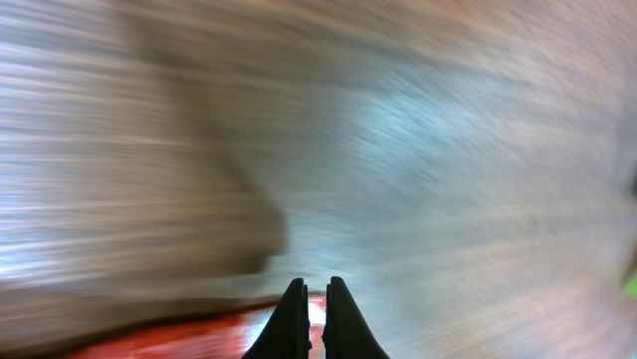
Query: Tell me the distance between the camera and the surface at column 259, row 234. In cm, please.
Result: 9.8
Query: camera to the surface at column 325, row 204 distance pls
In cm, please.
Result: 10.6
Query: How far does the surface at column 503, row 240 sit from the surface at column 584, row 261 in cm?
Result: 13.7
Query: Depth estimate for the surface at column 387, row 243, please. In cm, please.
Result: 12.8
